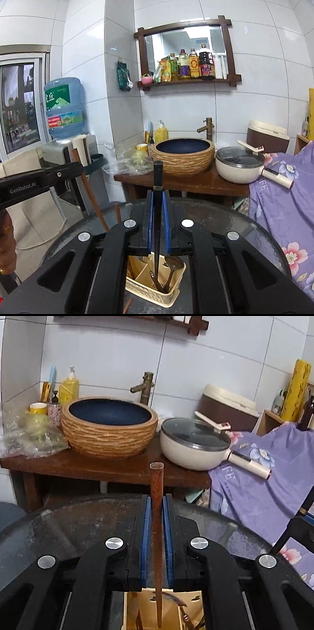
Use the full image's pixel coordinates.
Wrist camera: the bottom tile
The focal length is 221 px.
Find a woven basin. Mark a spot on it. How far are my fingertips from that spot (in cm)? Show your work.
Where the fingertips would meet: at (157, 501), depth: about 13.1 cm
Woven basin: at (110, 433), depth: about 69.3 cm
Forward = object depth - fingertip depth = 69.3 - 13.1 = 56.2 cm
Right of the fingertips: about -15.2 cm
Down from the fingertips: about -7.0 cm
Straight-line distance = sqrt(forward^2 + right^2 + down^2) = sqrt(56.2^2 + (-15.2)^2 + (-7.0)^2) = 58.6 cm
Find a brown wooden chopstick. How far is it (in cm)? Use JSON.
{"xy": [157, 483], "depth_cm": 11.3}
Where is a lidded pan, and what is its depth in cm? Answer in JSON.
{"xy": [196, 443], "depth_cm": 76.0}
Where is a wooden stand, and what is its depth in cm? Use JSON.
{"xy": [101, 467], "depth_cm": 73.4}
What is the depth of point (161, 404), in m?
1.127
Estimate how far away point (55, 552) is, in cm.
39.7
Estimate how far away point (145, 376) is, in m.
0.964
